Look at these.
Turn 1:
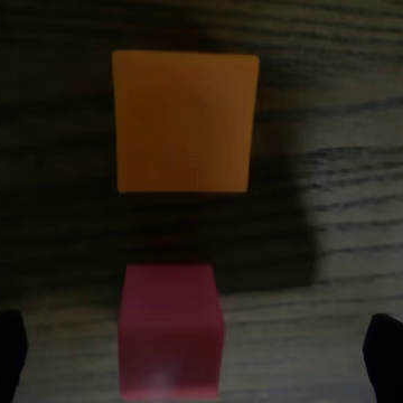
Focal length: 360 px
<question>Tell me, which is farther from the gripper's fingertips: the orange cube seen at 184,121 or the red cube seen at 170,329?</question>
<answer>orange cube</answer>
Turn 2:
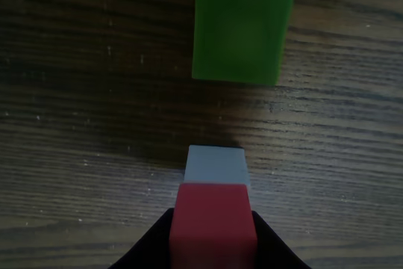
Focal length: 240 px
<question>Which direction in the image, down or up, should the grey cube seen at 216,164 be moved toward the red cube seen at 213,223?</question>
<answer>down</answer>
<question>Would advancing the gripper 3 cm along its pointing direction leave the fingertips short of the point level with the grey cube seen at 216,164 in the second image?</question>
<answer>No.</answer>
